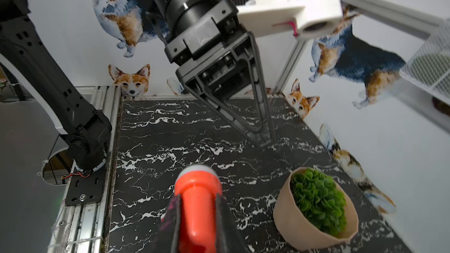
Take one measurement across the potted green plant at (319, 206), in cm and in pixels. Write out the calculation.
Real size ~ 16.1 cm
Opposite edges: (282, 237), (341, 188)
Apparent size = sqrt((341 - 282)**2 + (237 - 188)**2) = 77 px
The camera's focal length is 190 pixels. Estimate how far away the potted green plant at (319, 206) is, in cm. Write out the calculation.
Depth = focal length * real size / apparent size = 190 * 16.1 / 77 = 39.7 cm
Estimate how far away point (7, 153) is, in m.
0.445
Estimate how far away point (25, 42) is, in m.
0.275
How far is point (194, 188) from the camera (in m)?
0.090
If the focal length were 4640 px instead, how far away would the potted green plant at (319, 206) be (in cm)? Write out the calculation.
Depth = focal length * real size / apparent size = 4640 * 16.1 / 77 = 970.2 cm
